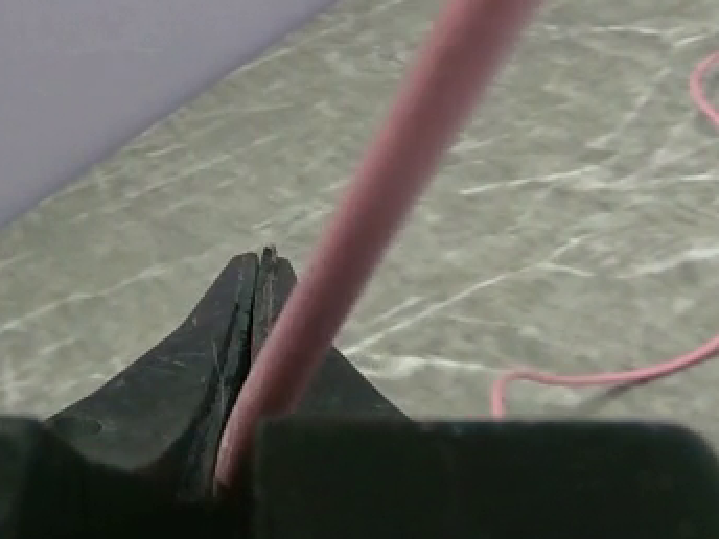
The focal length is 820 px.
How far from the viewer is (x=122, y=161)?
0.709 m

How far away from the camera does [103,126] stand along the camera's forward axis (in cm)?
72.0

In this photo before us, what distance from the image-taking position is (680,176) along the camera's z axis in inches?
18.78

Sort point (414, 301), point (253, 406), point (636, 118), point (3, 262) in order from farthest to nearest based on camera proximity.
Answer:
point (3, 262) > point (636, 118) > point (414, 301) > point (253, 406)

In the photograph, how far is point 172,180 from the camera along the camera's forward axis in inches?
25.94

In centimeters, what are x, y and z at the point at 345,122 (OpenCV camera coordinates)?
(-1.1, -11.4, 62.8)

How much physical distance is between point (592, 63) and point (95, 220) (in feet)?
1.318

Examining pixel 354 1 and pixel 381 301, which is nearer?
pixel 381 301

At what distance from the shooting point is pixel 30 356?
22.56 inches

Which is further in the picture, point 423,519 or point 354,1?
point 354,1

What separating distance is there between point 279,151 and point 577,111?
0.224 m

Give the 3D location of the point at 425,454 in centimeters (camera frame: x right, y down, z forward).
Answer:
(0.3, 0.7, 3.5)

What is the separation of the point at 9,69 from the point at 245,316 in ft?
2.067

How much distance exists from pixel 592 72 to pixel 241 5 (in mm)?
334

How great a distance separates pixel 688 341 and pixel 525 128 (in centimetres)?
19.5

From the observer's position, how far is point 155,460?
0.045m

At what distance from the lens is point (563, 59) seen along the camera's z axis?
0.584m

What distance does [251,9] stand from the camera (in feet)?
2.428

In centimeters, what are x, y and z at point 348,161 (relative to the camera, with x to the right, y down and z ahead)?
(-0.9, -7.8, 59.4)

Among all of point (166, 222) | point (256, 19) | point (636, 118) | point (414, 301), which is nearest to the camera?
point (414, 301)

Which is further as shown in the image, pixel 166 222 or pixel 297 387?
pixel 166 222

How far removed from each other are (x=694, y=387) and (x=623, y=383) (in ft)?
0.100

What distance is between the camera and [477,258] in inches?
19.28
